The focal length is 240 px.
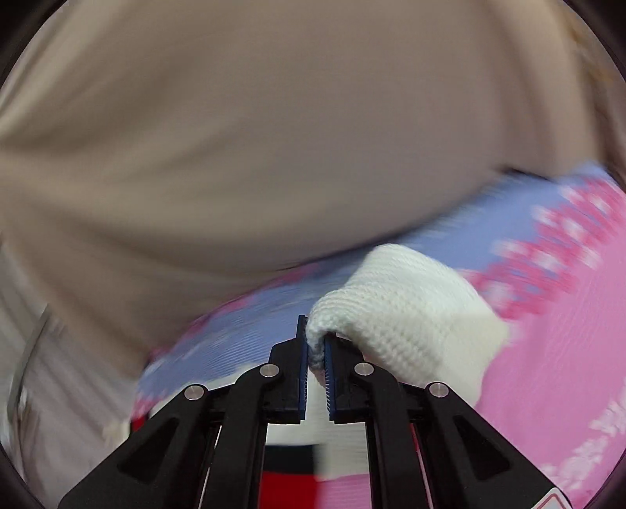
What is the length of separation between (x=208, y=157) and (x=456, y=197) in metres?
0.35

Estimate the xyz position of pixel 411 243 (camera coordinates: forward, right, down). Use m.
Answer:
(0.370, 0.159, -0.026)

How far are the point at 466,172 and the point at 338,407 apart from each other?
0.35 m

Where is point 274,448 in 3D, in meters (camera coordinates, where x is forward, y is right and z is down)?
(0.264, -0.056, 0.270)

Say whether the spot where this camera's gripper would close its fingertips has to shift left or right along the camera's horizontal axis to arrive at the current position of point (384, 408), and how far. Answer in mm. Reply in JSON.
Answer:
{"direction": "right", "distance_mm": 19}

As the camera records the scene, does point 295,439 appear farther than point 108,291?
No

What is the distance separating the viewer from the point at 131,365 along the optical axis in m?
0.63

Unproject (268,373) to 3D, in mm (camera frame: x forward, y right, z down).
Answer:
(74, -15, 39)

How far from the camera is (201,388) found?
0.209 ft

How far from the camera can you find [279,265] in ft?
1.62

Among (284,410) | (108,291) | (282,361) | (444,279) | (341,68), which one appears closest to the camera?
(284,410)

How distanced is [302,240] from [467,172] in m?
0.27

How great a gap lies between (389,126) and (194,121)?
212mm

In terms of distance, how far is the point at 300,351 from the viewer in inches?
3.58

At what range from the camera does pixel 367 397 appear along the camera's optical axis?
67 millimetres

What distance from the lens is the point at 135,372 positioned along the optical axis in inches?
25.26

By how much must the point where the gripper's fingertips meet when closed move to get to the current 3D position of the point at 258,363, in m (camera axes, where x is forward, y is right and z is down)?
(0.278, -0.102, 0.153)

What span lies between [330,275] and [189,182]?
29.5 centimetres

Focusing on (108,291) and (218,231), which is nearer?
(218,231)

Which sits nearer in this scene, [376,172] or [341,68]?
[341,68]

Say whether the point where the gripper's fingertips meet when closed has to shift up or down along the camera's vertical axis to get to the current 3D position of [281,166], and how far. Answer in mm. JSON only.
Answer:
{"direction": "up", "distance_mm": 141}

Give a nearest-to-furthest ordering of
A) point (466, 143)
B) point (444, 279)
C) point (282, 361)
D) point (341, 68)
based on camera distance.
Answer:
point (282, 361)
point (444, 279)
point (341, 68)
point (466, 143)

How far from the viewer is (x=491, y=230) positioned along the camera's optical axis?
285mm

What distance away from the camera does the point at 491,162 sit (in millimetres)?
270

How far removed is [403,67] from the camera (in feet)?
0.57

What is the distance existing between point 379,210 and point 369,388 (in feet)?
0.96

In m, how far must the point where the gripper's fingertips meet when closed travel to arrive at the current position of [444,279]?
0.08
